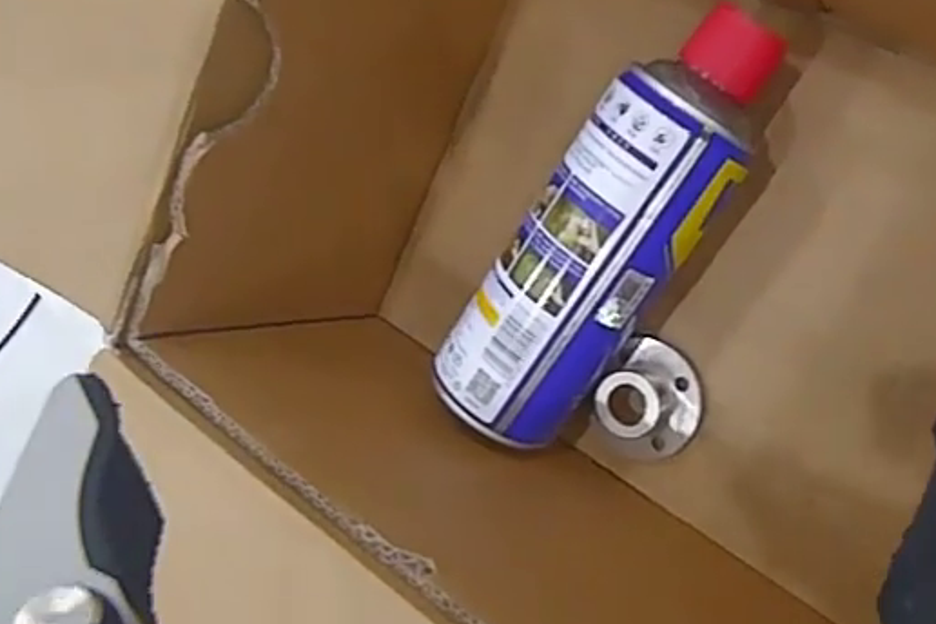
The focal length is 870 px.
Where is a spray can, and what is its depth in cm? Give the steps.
Location: (633, 195)
Opposite edges: (468, 424), (757, 21)
Size in the image = sqrt((757 - 468)**2 + (424 - 21)**2) = 496 px
Actual size ~ 19.6 cm
Distance = focal length * actual size / size in the image = 870 * 19.6 / 496 = 34.4 cm
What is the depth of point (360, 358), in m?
0.403
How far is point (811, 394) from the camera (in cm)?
36.2
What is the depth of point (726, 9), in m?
0.322
